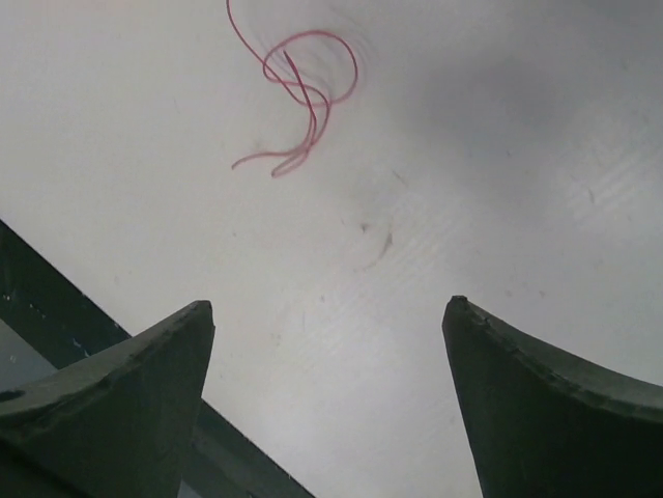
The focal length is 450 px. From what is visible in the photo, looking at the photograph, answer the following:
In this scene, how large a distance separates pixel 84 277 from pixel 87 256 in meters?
0.025

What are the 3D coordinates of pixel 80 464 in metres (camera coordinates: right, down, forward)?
(-0.040, 0.034, 0.069)

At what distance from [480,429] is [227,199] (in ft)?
0.706

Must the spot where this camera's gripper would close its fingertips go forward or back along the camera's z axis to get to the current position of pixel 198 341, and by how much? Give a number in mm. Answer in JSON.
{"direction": "back", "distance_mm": 20}

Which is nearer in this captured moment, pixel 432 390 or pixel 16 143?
pixel 432 390

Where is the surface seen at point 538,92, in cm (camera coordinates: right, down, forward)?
(9.1, -6.9, 19.7)

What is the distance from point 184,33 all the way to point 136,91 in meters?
0.054

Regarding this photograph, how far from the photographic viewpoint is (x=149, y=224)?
320 mm

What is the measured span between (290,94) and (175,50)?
0.074 m

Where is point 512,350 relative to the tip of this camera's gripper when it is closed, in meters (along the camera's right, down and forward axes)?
(0.041, 0.004, -0.054)

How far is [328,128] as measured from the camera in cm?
24.0

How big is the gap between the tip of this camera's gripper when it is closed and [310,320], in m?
0.158

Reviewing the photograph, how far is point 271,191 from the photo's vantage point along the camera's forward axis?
10.63 inches

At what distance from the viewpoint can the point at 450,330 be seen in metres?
0.142

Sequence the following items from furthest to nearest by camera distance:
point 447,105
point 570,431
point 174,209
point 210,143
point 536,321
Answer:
point 174,209 → point 210,143 → point 536,321 → point 447,105 → point 570,431

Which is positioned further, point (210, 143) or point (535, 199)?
point (210, 143)

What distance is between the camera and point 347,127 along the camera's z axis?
23.6 centimetres

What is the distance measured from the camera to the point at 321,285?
287mm

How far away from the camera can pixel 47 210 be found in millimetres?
357

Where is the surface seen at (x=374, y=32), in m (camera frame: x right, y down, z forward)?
(0.020, -0.103, 0.211)

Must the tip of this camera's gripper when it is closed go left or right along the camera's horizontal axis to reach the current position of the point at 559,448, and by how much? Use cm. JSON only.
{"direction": "right", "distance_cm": 4.1}

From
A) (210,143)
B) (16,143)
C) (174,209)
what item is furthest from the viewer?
(16,143)

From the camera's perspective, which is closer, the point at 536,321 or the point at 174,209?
the point at 536,321

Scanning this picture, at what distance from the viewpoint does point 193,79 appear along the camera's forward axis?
257 millimetres

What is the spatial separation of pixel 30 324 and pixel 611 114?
512 millimetres

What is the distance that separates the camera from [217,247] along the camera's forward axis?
1.002 ft

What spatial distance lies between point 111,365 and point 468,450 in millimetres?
280
